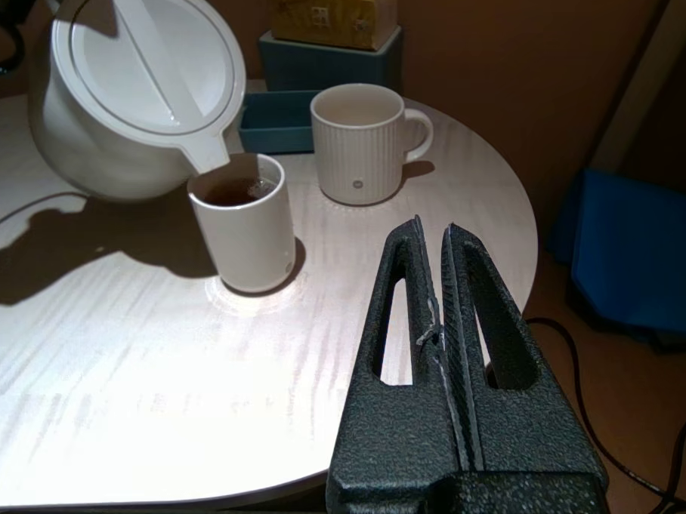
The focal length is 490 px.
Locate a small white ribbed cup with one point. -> (358,156)
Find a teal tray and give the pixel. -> (278,119)
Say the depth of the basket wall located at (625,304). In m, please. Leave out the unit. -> no basket wall in this image
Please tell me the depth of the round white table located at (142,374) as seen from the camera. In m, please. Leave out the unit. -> 0.378
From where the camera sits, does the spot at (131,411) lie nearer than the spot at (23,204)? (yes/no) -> yes
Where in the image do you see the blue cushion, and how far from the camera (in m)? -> (659,255), 0.655 m
